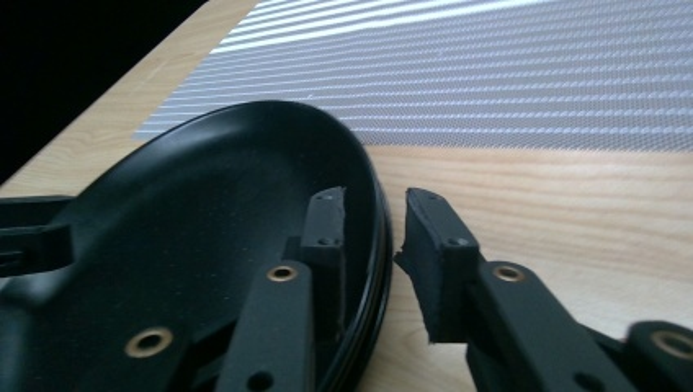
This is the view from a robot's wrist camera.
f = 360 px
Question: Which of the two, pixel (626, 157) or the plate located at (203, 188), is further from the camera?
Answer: The plate located at (203, 188).

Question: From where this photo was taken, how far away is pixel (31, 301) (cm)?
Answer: 20.2 centimetres.

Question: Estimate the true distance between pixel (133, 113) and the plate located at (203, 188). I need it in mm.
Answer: 254 millimetres.

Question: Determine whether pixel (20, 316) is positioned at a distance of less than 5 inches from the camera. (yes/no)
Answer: No.

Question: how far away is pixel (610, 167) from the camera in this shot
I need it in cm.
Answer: 16.0 centimetres.

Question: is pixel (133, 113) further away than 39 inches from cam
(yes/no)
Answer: No.

